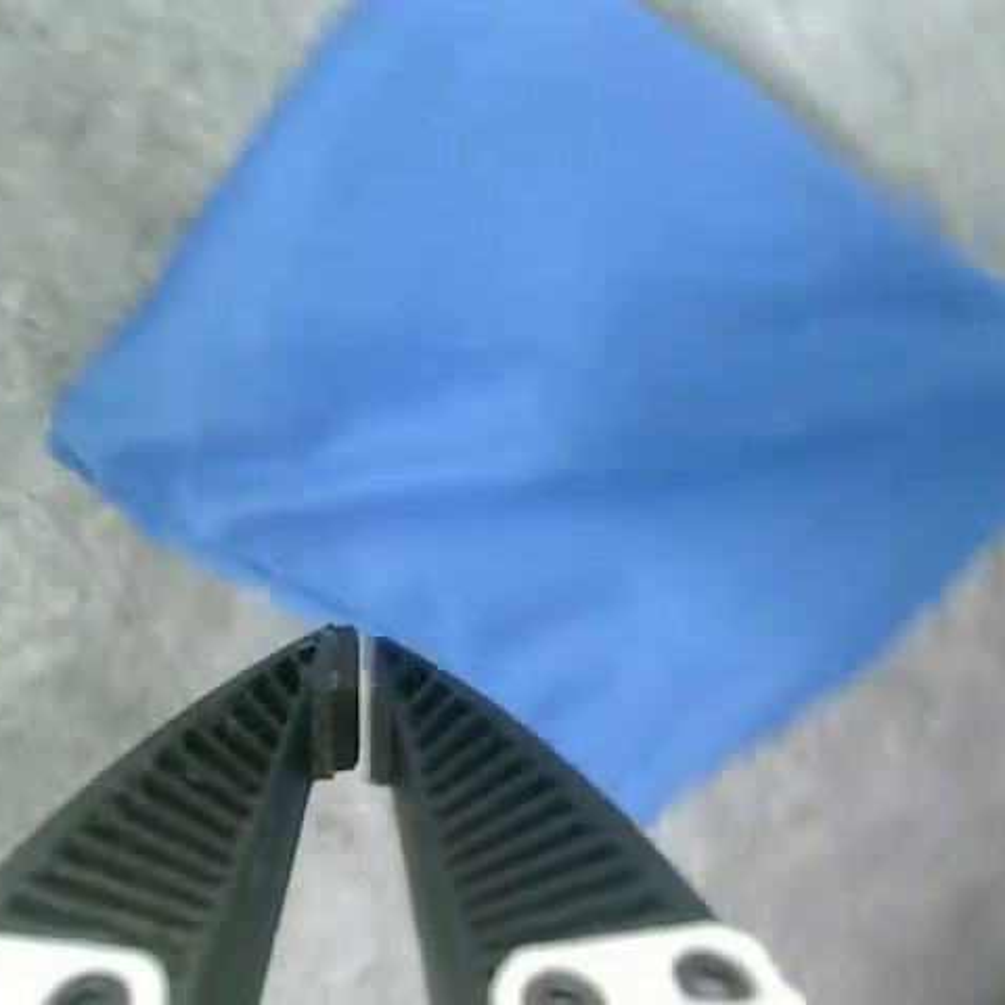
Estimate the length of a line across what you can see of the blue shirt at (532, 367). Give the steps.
Real span: about 18.6 cm
Edge pixels: (242, 157), (895, 630)
Apparent span = sqrt((895 - 242)^2 + (630 - 157)^2) = 806 px
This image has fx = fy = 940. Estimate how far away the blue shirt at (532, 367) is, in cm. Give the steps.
Distance = focal length * real span / apparent span = 940 * 18.6 / 806 = 21.7 cm
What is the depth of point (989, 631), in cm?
22.7
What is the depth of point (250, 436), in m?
0.217
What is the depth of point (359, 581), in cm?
22.7
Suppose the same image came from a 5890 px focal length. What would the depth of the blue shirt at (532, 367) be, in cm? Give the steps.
Distance = focal length * real span / apparent span = 5890 * 18.6 / 806 = 135.9 cm
